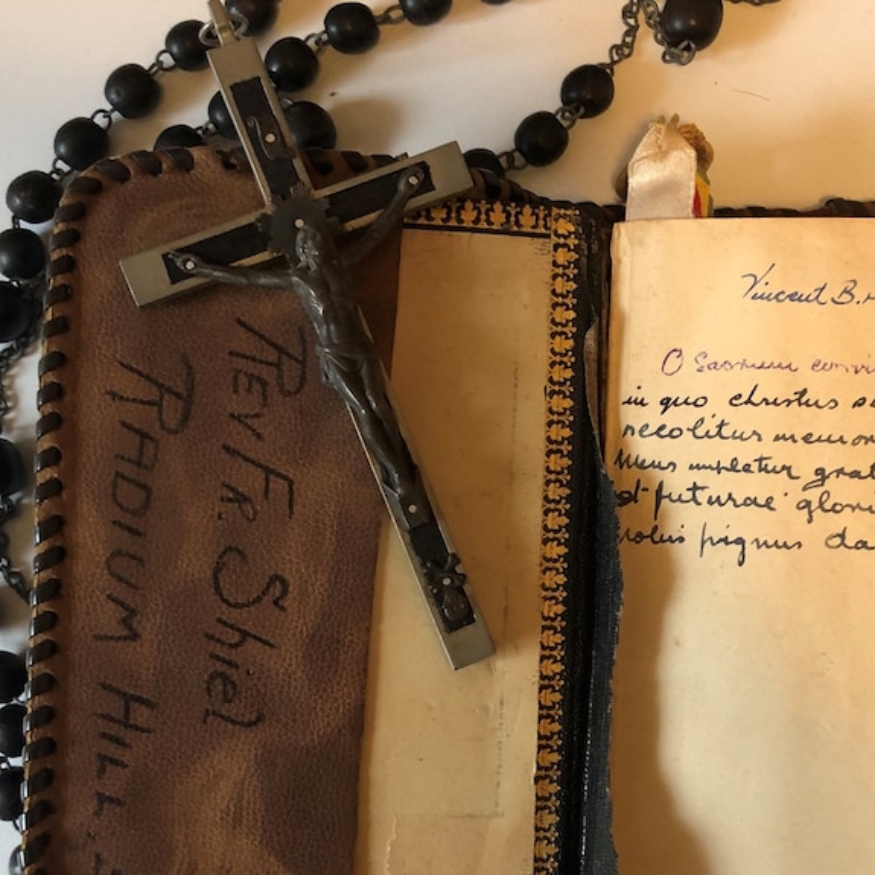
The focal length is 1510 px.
1. Depth reading at the cream ribbon bookmark? (Unit: cm) Use a full sentence.
Along the camera's viewing axis, the cream ribbon bookmark is 28.2 cm out.
